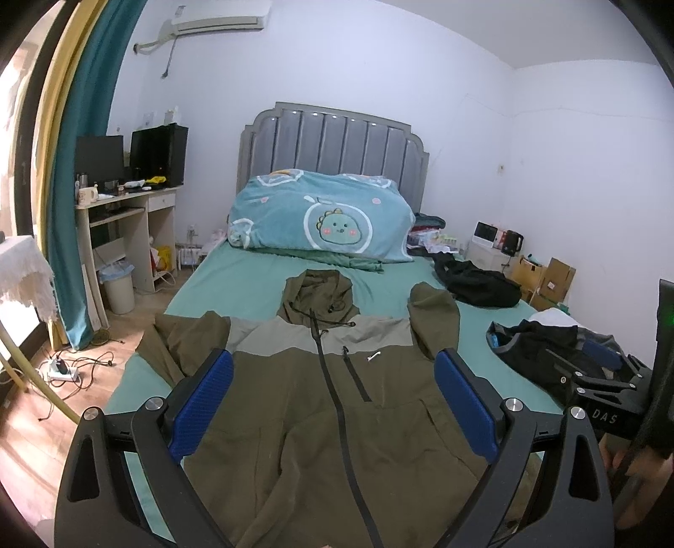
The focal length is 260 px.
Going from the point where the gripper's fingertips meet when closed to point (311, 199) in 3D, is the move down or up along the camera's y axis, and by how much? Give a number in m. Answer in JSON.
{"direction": "up", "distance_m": 0.397}

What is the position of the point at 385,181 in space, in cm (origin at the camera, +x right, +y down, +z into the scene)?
(31.3, -56.4, 147.7)

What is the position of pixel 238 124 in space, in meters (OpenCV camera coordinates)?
(-0.683, -1.074, 1.547)

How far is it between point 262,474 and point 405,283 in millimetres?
898

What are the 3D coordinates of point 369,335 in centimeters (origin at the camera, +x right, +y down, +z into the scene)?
(8.9, 15.0, 63.2)

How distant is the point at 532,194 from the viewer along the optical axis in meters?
1.769

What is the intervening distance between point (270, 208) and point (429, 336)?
0.938 m

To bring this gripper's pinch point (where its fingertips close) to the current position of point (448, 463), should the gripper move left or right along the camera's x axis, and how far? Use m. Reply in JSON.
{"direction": "right", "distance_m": 0.185}

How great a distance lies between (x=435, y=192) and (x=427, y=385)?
1.927m

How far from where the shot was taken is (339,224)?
45.34 inches

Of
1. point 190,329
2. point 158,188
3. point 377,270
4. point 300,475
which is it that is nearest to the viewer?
point 300,475

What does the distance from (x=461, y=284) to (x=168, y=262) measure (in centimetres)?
183.6

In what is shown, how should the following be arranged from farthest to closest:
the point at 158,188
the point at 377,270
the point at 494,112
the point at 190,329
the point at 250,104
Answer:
the point at 494,112 → the point at 250,104 → the point at 158,188 → the point at 377,270 → the point at 190,329

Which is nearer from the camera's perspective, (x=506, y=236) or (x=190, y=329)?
(x=190, y=329)

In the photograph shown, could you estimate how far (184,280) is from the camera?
167.4 cm

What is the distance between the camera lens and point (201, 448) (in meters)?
0.288

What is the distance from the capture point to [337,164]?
5.804 feet

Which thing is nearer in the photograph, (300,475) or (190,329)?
(300,475)

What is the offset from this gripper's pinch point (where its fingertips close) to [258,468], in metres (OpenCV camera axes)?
(-0.105, 0.236, 0.149)

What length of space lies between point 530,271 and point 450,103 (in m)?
1.560

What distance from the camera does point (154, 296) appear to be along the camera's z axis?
4.630 feet

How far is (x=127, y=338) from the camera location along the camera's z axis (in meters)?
1.009

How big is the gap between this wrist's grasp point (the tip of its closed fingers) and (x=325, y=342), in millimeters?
483

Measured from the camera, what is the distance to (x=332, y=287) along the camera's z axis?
2.634ft

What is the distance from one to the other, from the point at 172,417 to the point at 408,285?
102.5cm

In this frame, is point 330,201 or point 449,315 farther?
point 330,201

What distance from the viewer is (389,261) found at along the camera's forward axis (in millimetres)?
1243
